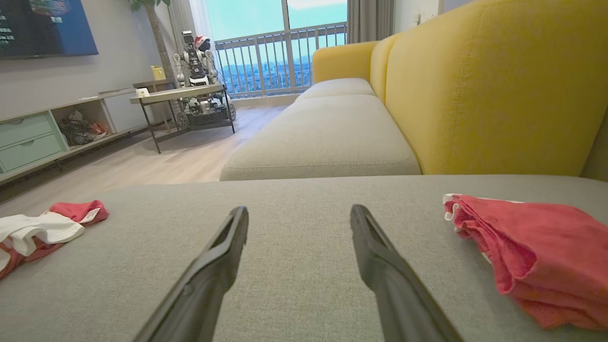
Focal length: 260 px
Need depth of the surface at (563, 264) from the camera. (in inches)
6.7in.
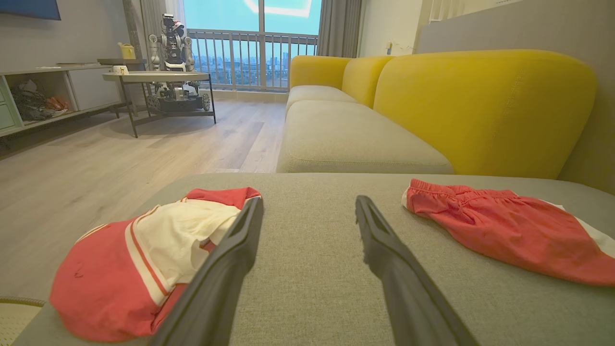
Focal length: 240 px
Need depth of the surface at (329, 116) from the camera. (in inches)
42.7in.
